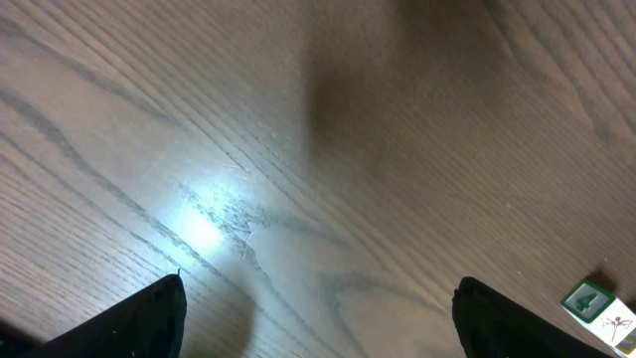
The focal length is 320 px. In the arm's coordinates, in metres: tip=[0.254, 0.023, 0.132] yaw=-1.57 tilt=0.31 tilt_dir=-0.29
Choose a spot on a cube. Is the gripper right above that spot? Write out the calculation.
Cube: pixel (597, 308)
Going straight down, the gripper lands at: (301, 194)
Error right in the image ≈ 0.224 m
Error up in the image ≈ -0.083 m
Image right, in the arm's axes = (cos(yaw), sin(yaw)) = (cos(-1.57), sin(-1.57)) = (0.001, -1.000)
Image up, in the arm's axes = (-sin(yaw), cos(yaw)) = (1.000, 0.001)
Move = error right × image right + error up × image up = 0.224 × (0.001, -1.000) + (-0.083) × (1.000, 0.001) = (-0.083, -0.224) m
Goal = tip + move = (0.254, 0.023) + (-0.083, -0.224) = (0.171, -0.201) m
Distance to move = √((-0.083)² + (-0.224)²) = 0.239 m
Lined up (within 0.02 m)? 0.239 ≥ 0.02, so no
